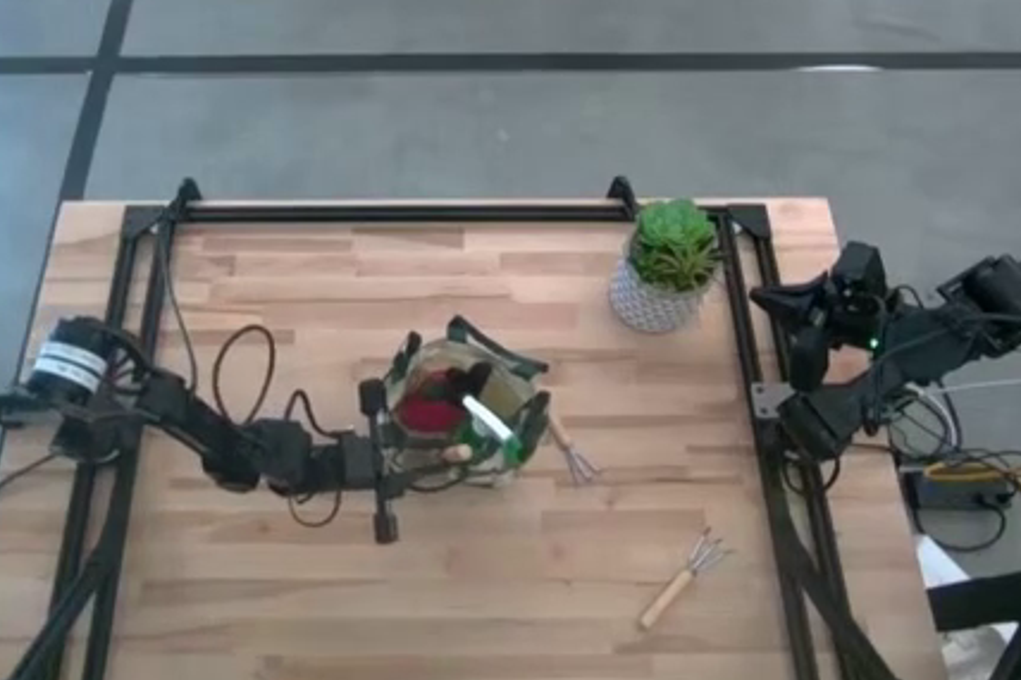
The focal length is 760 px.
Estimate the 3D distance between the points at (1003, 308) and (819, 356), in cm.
16.0
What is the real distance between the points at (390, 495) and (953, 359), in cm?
55.8
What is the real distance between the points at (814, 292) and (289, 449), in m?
0.58
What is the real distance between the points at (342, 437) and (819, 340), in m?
0.49
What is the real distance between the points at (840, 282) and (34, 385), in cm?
76.2
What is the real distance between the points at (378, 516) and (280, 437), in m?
0.14
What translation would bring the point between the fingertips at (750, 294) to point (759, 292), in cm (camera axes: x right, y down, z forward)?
0.6, -0.2, -1.2
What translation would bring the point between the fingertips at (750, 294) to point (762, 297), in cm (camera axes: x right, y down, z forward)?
0.5, 0.3, -1.9
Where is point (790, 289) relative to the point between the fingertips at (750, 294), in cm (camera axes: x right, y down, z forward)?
3.3, -0.4, -2.7
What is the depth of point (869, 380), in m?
0.91
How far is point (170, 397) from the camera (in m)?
0.72
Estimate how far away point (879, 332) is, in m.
0.75
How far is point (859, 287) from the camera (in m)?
0.72
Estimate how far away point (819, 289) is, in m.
0.81
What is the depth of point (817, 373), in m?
0.75
